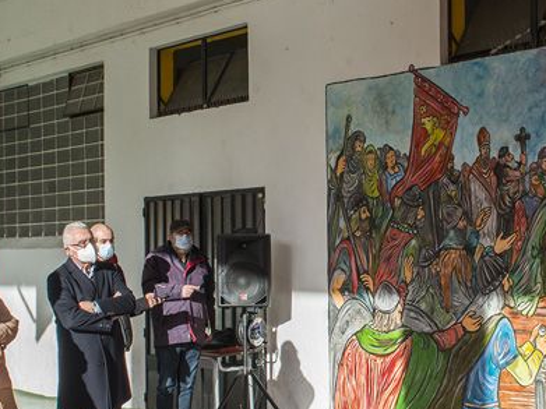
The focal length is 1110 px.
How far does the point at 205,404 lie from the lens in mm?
10576

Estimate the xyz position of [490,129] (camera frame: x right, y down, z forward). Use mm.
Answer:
(1567, -541, 7897)

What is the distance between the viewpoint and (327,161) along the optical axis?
932 cm

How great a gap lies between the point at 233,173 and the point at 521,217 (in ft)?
11.4

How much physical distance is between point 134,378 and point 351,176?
12.9 feet

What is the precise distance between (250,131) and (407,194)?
213cm

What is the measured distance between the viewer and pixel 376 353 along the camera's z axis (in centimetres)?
880

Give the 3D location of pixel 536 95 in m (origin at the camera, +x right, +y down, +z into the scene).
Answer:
(1.83, -0.75, 7.60)

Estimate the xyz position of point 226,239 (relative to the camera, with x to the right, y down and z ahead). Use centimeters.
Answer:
(-38, 30, 936)

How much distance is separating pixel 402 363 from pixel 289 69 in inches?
111

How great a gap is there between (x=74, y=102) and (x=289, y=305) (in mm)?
4540

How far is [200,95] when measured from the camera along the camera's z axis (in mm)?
11008

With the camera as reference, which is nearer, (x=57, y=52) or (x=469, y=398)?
(x=469, y=398)

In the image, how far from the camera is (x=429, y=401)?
832cm

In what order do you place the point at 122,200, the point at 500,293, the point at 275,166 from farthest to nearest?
the point at 122,200 > the point at 275,166 > the point at 500,293

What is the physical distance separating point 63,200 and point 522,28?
6.79m

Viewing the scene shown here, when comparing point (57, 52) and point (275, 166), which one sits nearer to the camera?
point (275, 166)

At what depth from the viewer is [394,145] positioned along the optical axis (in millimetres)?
8662

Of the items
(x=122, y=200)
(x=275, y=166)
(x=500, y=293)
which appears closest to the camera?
(x=500, y=293)

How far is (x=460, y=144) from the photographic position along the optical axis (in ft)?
26.7

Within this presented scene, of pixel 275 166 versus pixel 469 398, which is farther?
pixel 275 166

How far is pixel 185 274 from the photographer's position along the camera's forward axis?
366 inches

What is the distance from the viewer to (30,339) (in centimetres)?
1336
